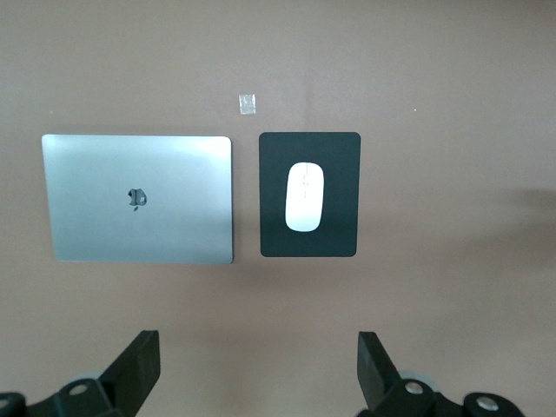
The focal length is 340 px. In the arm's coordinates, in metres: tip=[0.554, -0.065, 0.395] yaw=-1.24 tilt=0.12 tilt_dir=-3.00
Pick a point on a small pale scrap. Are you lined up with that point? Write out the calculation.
Small pale scrap: at (248, 106)
Where the gripper would land: (279, 199)
Offset right in the image ≈ -0.047 m
Offset up in the image ≈ 0.150 m
Image right, in the arm's axes = (cos(yaw), sin(yaw)) = (cos(-1.24), sin(-1.24)) = (0.325, -0.946)
Image up, in the arm's axes = (-sin(yaw), cos(yaw)) = (0.946, 0.325)
Move = offset right · image right + offset up · image up = -0.047 · (0.325, -0.946) + 0.150 · (0.946, 0.325) = (0.127, 0.093) m
New position = tip + move = (0.554, -0.065) + (0.127, 0.093) = (0.681, 0.028) m
Length of the move = √(0.127² + 0.093²) = 0.157 m
Lined up (within 0.02 m)? 0.157 ≥ 0.02, so no
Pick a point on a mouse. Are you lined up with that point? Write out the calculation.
Mouse: at (306, 177)
Where the gripper would land: (279, 199)
Offset right in the image ≈ 0.044 m
Offset up in the image ≈ 0.036 m
Image right, in the arm's axes = (cos(yaw), sin(yaw)) = (cos(-1.24), sin(-1.24)) = (0.325, -0.946)
Image up, in the arm's axes = (-sin(yaw), cos(yaw)) = (0.946, 0.325)
Move = offset right · image right + offset up · image up = 0.044 · (0.325, -0.946) + 0.036 · (0.946, 0.325) = (0.048, -0.030) m
New position = tip + move = (0.554, -0.065) + (0.048, -0.030) = (0.602, -0.095) m
Length of the move = √(0.048² + (-0.030)²) = 0.057 m
Lined up (within 0.02 m)? 0.057 ≥ 0.02, so no
